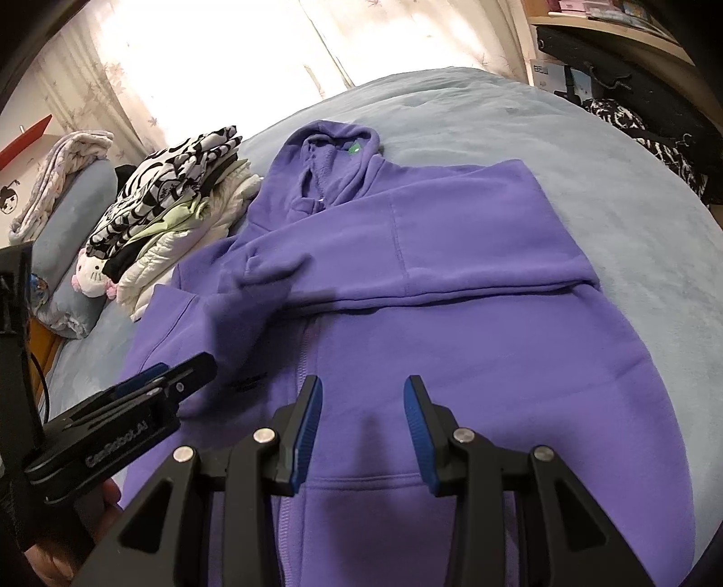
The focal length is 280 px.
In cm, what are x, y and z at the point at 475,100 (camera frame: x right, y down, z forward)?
(26.0, -48.5, 45.7)

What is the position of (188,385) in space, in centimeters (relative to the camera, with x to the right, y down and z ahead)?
(-9.7, 4.2, 12.9)

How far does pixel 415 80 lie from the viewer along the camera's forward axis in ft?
2.254

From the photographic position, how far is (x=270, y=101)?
38.15 inches

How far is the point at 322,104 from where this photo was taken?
86.7 centimetres

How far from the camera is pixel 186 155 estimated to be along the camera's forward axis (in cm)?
31.9

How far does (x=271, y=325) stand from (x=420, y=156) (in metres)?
0.324

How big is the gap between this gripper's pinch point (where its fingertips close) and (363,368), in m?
0.070

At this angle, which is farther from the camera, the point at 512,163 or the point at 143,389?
the point at 512,163

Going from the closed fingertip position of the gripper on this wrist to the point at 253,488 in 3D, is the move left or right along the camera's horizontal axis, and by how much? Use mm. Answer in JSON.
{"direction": "left", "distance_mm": 28}

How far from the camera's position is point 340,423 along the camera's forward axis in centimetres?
17.7

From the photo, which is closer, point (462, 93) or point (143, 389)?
point (143, 389)

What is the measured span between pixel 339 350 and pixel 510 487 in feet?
0.549

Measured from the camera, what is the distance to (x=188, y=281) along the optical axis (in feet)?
1.162

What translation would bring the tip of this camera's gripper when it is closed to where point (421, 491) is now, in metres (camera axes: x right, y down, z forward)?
(0.033, 0.066, 0.002)

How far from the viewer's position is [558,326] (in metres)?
0.156

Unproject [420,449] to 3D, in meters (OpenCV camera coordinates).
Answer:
(0.020, 0.048, 0.086)

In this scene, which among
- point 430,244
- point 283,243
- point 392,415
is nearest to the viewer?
point 392,415

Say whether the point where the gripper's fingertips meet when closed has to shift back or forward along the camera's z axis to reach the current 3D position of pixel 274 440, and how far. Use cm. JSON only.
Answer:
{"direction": "back", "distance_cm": 5.4}

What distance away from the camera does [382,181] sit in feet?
1.094

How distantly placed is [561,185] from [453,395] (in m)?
0.276

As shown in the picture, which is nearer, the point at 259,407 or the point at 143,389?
the point at 143,389

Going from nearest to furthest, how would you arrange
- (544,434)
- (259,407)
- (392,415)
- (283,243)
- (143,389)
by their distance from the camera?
1. (143,389)
2. (544,434)
3. (392,415)
4. (259,407)
5. (283,243)

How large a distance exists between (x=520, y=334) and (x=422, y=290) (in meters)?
0.083

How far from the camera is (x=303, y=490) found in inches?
5.78

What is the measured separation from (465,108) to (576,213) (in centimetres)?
40.3

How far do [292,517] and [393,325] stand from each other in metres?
0.156
